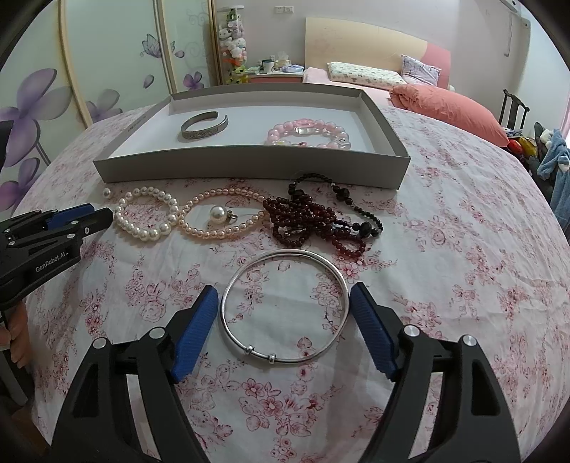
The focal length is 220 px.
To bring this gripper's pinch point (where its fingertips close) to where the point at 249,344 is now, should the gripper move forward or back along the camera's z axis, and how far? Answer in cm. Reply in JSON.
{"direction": "back", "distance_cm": 2.4}

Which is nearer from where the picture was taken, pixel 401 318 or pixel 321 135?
pixel 401 318

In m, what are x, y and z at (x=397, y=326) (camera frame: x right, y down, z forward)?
(0.045, 0.038, 0.073)

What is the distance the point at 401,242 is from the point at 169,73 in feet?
5.642

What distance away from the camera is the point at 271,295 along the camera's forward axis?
123mm

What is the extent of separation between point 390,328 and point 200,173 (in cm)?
18.3

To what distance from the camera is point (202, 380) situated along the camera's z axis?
0.298 ft

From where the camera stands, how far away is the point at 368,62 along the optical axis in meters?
1.491

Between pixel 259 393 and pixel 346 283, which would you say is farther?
pixel 346 283

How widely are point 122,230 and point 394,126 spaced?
1.171ft

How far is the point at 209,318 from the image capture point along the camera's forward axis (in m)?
0.097

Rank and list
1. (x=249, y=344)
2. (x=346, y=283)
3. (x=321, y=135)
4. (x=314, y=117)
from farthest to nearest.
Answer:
1. (x=314, y=117)
2. (x=321, y=135)
3. (x=346, y=283)
4. (x=249, y=344)

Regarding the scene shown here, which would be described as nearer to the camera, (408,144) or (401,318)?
(401,318)

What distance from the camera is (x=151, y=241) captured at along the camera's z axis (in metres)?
0.146

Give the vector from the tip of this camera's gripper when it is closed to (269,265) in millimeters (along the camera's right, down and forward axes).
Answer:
(-11, -15, 5)

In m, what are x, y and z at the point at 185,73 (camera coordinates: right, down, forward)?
(-0.778, -1.237, 1.264)

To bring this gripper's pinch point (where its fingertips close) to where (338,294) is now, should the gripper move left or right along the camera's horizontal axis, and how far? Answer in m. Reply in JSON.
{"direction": "right", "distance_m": 0.031}

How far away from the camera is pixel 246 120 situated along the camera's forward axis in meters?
0.261

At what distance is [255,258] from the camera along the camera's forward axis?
0.448 ft

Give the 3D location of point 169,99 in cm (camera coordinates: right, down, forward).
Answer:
(-20.2, -23.1, 29.4)

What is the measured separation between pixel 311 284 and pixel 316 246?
1.08 inches

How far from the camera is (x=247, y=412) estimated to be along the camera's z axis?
8.1 centimetres

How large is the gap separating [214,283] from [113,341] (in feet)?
0.280

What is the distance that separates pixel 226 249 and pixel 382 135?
19.8 cm

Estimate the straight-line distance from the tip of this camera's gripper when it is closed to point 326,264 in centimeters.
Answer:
2.9

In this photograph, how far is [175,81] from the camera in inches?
46.86

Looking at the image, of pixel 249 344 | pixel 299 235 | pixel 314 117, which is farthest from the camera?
pixel 314 117
